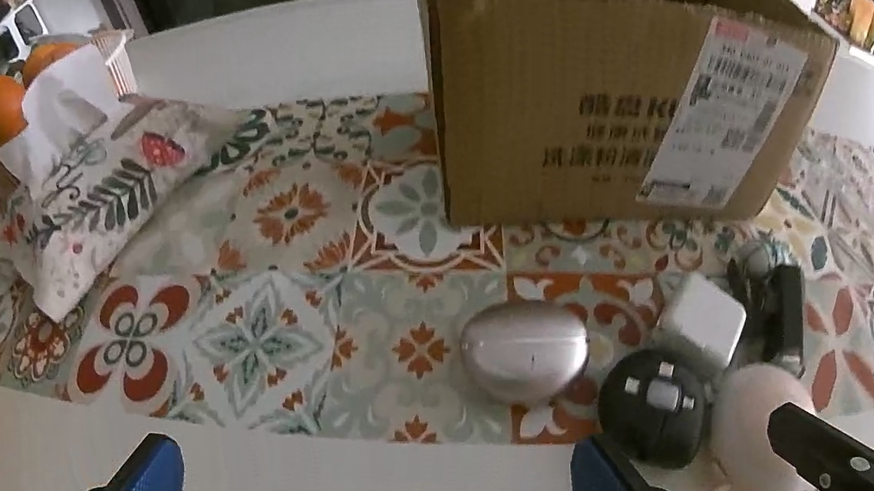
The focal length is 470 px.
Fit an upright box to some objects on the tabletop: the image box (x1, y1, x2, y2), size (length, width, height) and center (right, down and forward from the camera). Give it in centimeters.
1. white cube: [651, 273, 747, 381]; [4.8, 4.5, 3.0]; [14.2, 4.2, 22.6] cm

